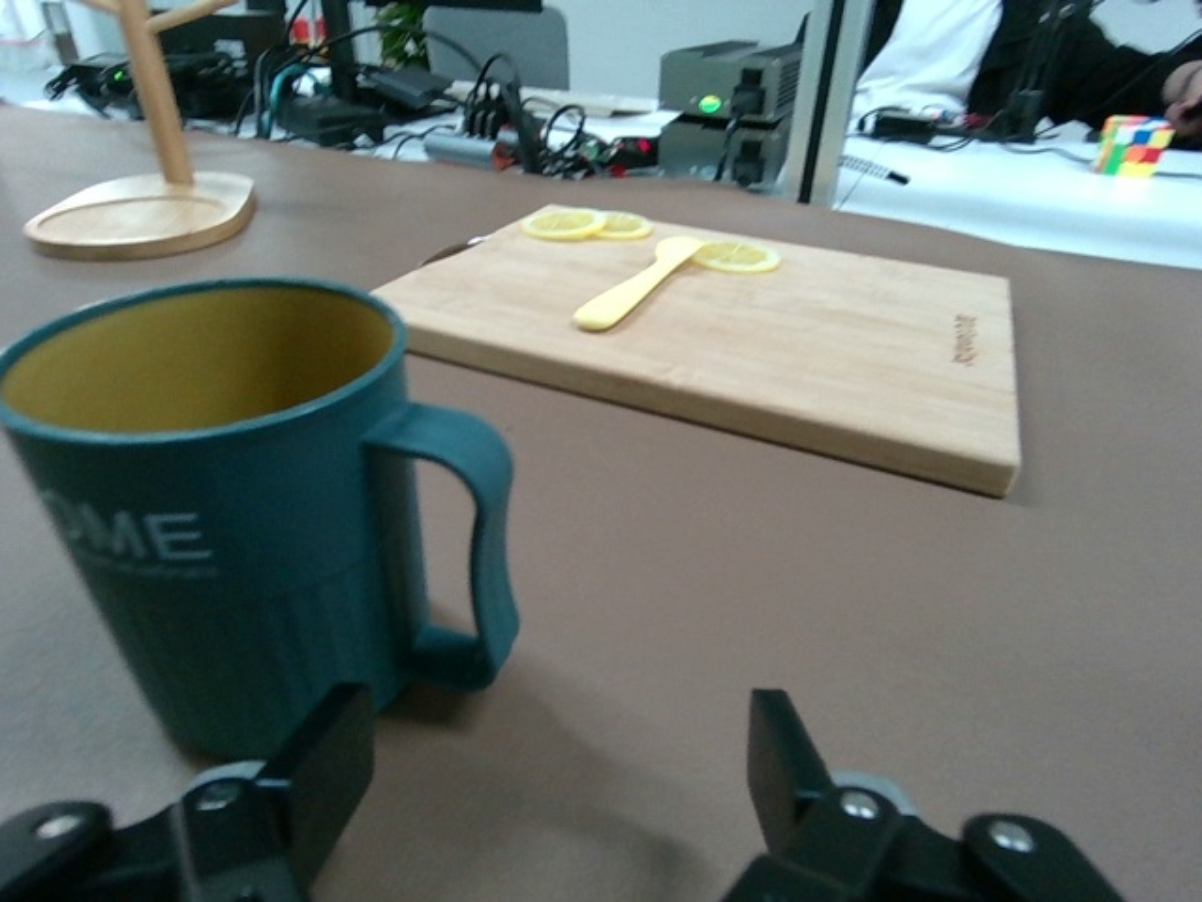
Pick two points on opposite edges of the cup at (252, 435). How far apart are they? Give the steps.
Actual size ≈ 11.8 cm
Edges: (173, 286), (392, 697)
Apparent size = √((392 - 173)² + (697 - 286)²) = 466 px
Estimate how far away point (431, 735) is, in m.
0.19
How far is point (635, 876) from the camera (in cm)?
16.1
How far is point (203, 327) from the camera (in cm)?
18.6
